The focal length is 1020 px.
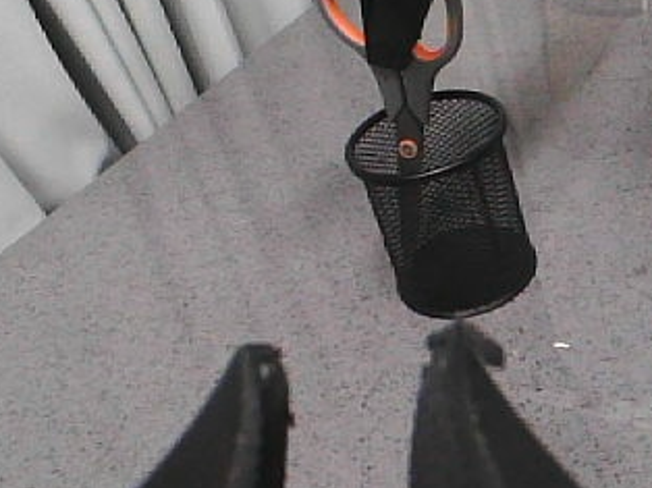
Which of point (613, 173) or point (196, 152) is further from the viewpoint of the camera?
point (196, 152)

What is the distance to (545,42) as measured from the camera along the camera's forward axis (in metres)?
0.79

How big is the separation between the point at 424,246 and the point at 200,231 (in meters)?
0.21

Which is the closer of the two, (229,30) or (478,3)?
(478,3)

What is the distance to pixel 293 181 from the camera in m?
0.73

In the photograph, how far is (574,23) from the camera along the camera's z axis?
2.641 feet

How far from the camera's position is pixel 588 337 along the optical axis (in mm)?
521

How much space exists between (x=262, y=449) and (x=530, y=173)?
0.59m

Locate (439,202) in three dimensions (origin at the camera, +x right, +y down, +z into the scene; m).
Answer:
(0.059, -0.022, 0.536)

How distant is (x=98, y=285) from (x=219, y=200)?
0.10 m

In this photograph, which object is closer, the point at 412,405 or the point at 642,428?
the point at 642,428

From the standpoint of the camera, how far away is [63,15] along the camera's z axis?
2.679 ft

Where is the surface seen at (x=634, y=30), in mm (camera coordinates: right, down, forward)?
(237, -164, 769)

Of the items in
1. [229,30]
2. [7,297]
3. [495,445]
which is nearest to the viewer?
[495,445]

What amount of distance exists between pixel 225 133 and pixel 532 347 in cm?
38.2

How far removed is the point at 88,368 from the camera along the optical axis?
2.051 ft

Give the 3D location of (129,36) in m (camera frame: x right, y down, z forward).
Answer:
(-0.168, -0.178, 0.869)

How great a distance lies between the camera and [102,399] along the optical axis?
1.961 ft

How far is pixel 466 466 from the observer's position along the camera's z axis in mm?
88

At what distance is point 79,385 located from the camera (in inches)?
24.20

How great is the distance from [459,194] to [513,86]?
0.814 feet

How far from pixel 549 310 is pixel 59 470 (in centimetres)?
27.0

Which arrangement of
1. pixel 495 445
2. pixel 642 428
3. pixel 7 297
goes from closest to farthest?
pixel 495 445
pixel 642 428
pixel 7 297
